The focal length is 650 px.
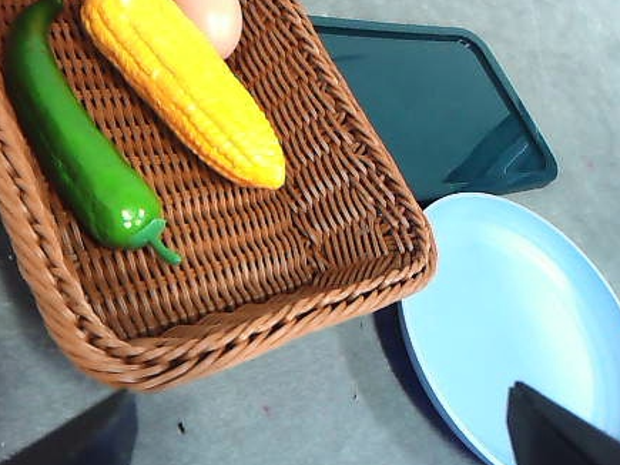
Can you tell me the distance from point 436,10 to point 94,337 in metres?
0.478

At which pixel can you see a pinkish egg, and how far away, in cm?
[208, 4], 36.8 cm

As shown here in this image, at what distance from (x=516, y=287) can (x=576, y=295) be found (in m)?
0.052

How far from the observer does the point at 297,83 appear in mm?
378

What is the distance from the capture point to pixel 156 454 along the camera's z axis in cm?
27.9

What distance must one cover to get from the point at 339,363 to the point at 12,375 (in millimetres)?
160

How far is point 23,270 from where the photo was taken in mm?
234

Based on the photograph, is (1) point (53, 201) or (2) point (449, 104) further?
(2) point (449, 104)

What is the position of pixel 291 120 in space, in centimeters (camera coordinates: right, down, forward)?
(-1.1, -6.6, 38.1)

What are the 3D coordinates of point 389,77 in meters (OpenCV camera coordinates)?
(0.062, -0.119, 0.501)

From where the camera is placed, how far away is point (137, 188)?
29.1 centimetres

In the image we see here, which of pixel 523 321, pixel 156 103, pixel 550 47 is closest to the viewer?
pixel 156 103

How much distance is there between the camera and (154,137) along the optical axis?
1.162 ft

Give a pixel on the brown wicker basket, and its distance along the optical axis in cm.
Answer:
[328, 267], 36.1 cm

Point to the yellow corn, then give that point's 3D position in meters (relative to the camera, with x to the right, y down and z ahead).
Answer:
(184,74), at (-0.062, -0.078, 0.324)

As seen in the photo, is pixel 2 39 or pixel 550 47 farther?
pixel 550 47

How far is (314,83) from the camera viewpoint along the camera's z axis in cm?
37.1

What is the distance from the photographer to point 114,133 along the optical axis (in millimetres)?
342

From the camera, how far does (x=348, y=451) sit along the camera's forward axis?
324mm

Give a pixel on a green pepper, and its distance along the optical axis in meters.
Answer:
[79,147], 0.289 meters

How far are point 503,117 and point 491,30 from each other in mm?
122
